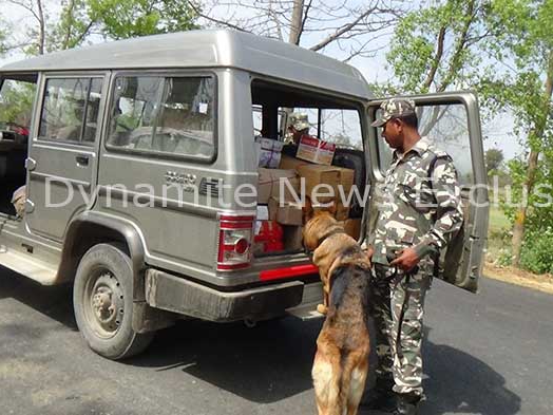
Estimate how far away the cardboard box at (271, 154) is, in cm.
396.5
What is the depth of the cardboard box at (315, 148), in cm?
417.6
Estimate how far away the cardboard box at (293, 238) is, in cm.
372.3
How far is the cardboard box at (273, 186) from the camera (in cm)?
359.6
